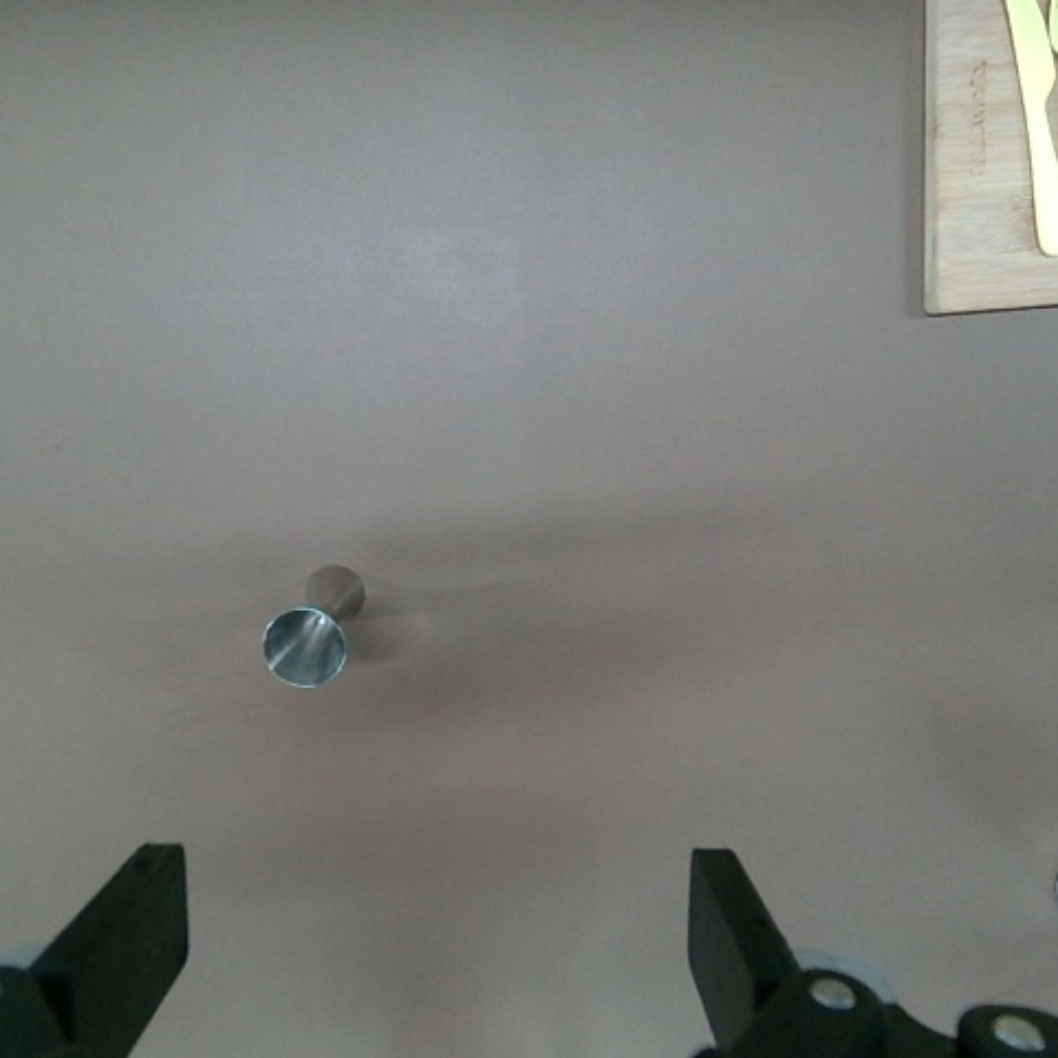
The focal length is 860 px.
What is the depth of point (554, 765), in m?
0.63
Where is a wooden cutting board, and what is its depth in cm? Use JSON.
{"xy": [986, 263], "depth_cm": 55.0}
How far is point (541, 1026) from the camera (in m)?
0.68
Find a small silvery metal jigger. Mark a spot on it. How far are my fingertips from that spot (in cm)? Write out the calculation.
Where the fingertips would meet: pixel (443, 861), depth ≈ 16.4 cm
Small silvery metal jigger: pixel (305, 644), depth ≈ 49.7 cm
Ahead = object depth − fingertip depth = 49.7 − 16.4 = 33.3 cm
Right of the fingertips ≈ -10.1 cm
Down from the fingertips ≈ 0.0 cm
Distance = √(ahead² + right² + down²) = √(33.3² + (-10.1)² + 0.0²) = 34.8 cm
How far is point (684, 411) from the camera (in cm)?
58.2
